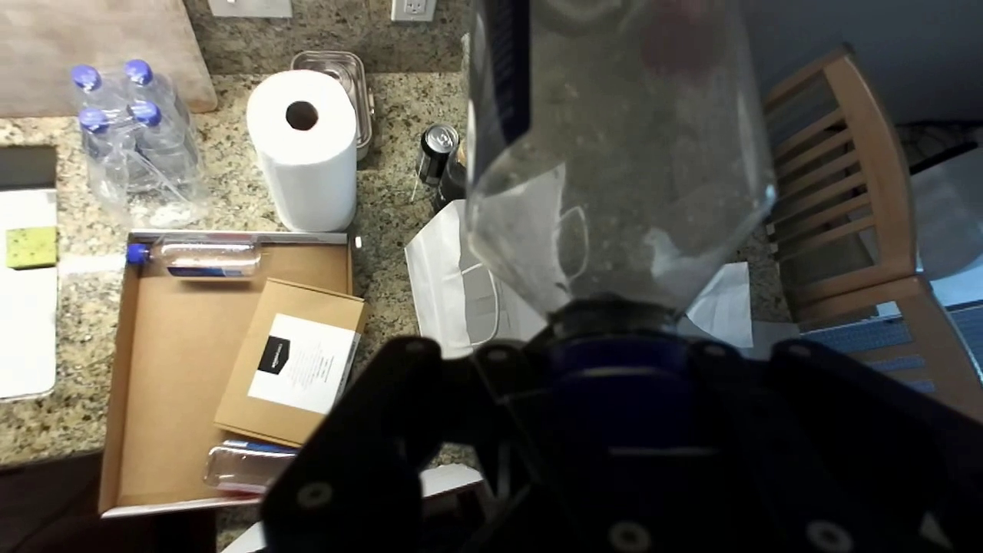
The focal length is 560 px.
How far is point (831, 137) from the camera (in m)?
1.12
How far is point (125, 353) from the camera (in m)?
0.83
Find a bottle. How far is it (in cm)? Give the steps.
Position in the image: (196, 259)
Edges: (192, 279), (194, 240)
Apparent size = √((194 - 192)² + (279 - 240)²) = 39 px
True size ≈ 6.1 cm
Distance from the camera = focal length · true size / apparent size = 560 · 6.1 / 39 = 87.6 cm
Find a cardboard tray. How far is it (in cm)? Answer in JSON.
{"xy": [186, 319], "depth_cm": 87.1}
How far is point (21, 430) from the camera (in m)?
0.79
